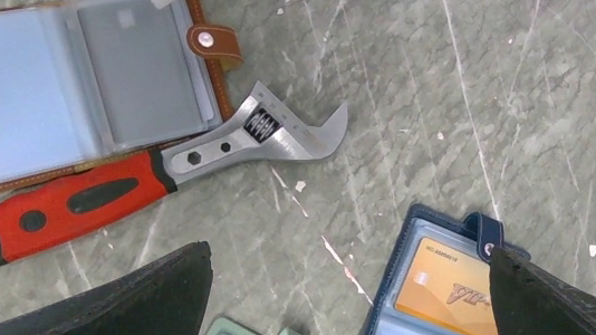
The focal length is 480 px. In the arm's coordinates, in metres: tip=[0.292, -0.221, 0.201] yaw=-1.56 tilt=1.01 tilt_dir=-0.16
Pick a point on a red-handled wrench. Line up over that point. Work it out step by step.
Red-handled wrench: pixel (45, 217)
Going straight down, the gripper lands at: (287, 248)
Gap right in the image ≈ -0.143 m
Gap up in the image ≈ 0.018 m
Image right, in the arm's axes = (cos(yaw), sin(yaw)) = (cos(-1.56), sin(-1.56)) = (0.011, -1.000)
Image up, in the arm's axes = (-sin(yaw), cos(yaw)) = (1.000, 0.011)
Move = gap right × image right + gap up × image up = -0.143 × (0.011, -1.000) + 0.018 × (1.000, 0.011) = (0.016, 0.143) m
New position = tip + move = (0.292, -0.221) + (0.016, 0.143) = (0.308, -0.078) m
Distance to move = √(0.016² + 0.143²) = 0.144 m
Lined up before moving (within 0.02 m)? 0.144 ≥ 0.02, so no
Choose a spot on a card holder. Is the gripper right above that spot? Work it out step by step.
Card holder: pixel (107, 133)
Going straight down, the gripper lands at: (287, 248)
Gap right in the image ≈ -0.113 m
Gap up in the image ≈ 0.069 m
Image right, in the arm's axes = (cos(yaw), sin(yaw)) = (cos(-1.56), sin(-1.56)) = (0.011, -1.000)
Image up, in the arm's axes = (-sin(yaw), cos(yaw)) = (1.000, 0.011)
Move = gap right × image right + gap up × image up = -0.113 × (0.011, -1.000) + 0.069 × (1.000, 0.011) = (0.068, 0.114) m
New position = tip + move = (0.292, -0.221) + (0.068, 0.114) = (0.360, -0.107) m
Distance to move = √(0.068² + 0.114²) = 0.133 m
Lined up (within 0.02 m)? 0.133 ≥ 0.02, so no
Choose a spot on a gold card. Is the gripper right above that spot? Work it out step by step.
Gold card: pixel (443, 296)
Going straight down, the gripper lands at: (287, 248)
Gap right in the image ≈ 0.110 m
Gap up in the image ≈ -0.032 m
Image right, in the arm's axes = (cos(yaw), sin(yaw)) = (cos(-1.56), sin(-1.56)) = (0.011, -1.000)
Image up, in the arm's axes = (-sin(yaw), cos(yaw)) = (1.000, 0.011)
Move = gap right × image right + gap up × image up = 0.110 × (0.011, -1.000) + (-0.032) × (1.000, 0.011) = (-0.031, -0.110) m
New position = tip + move = (0.292, -0.221) + (-0.031, -0.110) = (0.261, -0.331) m
Distance to move = √((-0.031)² + (-0.110)²) = 0.114 m
Lined up (within 0.02 m)? 0.114 ≥ 0.02, so no
